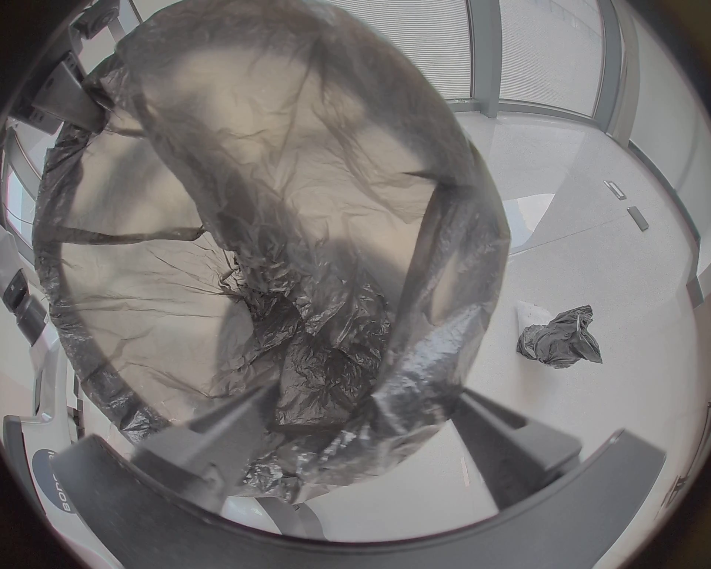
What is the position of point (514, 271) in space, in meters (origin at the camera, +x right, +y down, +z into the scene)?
(0.354, -0.029, 0.350)

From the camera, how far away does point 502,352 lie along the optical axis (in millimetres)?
291

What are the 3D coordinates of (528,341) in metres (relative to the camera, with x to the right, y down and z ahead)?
(0.314, 0.103, 0.264)

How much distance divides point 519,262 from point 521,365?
23.0 centimetres

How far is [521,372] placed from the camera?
262mm

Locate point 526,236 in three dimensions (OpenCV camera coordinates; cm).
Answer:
(43.2, -12.1, 37.4)

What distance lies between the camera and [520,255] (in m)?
0.361

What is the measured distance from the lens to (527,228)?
38.2 cm

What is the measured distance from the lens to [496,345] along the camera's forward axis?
0.986 ft

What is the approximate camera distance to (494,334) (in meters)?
0.310

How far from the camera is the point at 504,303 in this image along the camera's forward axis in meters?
0.329

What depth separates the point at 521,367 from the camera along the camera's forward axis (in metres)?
0.266

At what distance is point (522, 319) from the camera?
11.87 inches
